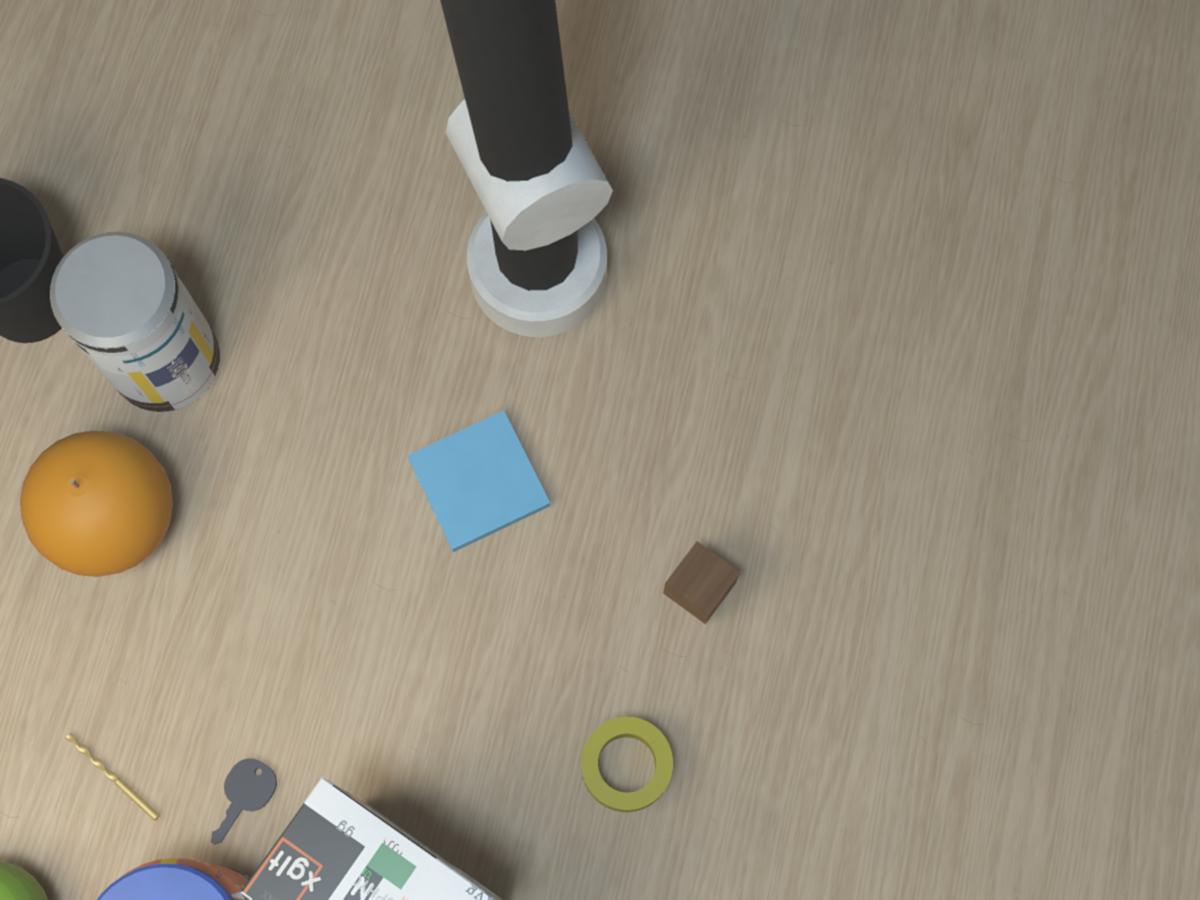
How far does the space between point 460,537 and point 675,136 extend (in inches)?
11.34

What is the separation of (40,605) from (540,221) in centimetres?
37.2

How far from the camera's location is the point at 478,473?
0.988 m

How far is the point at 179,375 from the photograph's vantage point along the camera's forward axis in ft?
3.152

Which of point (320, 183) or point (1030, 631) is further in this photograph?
point (320, 183)

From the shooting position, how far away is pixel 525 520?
0.988m

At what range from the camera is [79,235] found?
3.404ft

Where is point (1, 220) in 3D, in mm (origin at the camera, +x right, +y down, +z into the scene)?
(-349, -134, 988)

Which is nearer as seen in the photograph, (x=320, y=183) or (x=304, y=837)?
(x=304, y=837)

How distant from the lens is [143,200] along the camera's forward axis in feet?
3.425

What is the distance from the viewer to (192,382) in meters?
0.980

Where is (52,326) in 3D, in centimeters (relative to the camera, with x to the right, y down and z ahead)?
(-32.5, -7.3, 100.6)

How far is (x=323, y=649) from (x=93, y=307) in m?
0.230

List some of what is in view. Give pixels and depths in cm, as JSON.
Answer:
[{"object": "key", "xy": [245, 792], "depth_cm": 94.1}, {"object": "block", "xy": [701, 582], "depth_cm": 94.8}]

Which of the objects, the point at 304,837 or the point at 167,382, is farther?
the point at 167,382

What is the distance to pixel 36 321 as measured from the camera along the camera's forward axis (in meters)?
0.983

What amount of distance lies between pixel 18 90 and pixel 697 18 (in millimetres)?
430

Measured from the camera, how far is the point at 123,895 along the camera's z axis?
0.832 metres
